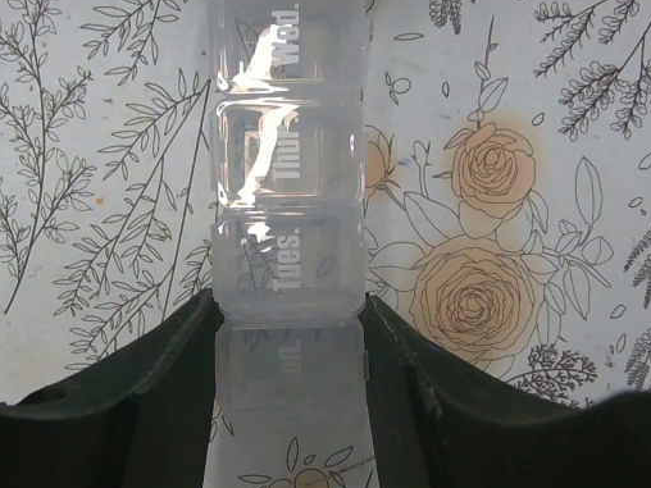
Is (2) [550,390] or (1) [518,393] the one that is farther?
(2) [550,390]

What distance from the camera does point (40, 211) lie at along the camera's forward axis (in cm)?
14.6

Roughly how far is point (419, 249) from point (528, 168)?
0.135ft

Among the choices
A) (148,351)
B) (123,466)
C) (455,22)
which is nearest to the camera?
(123,466)

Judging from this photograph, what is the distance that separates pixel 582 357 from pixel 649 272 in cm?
3.4

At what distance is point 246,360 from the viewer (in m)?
0.12

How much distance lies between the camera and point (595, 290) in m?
0.16

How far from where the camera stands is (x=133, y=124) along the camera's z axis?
0.15m

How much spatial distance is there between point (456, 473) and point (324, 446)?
10.5 cm

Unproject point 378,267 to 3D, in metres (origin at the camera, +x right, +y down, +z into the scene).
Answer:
(0.016, 0.007, 0.155)

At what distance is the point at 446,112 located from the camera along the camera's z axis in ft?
0.50

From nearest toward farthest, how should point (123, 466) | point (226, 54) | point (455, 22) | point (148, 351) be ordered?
point (123, 466), point (148, 351), point (226, 54), point (455, 22)

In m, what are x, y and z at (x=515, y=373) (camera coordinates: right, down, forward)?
(0.060, 0.041, 0.161)

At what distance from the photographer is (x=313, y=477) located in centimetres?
15.9

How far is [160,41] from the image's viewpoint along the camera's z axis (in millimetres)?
145

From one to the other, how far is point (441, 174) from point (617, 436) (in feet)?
0.40

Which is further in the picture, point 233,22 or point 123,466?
point 233,22

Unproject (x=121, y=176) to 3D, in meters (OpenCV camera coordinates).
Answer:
(-0.061, -0.020, 0.147)

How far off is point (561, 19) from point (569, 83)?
0.062 ft

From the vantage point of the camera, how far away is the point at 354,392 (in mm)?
132

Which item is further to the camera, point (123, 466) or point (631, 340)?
point (631, 340)

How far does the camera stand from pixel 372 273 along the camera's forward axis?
15.5cm
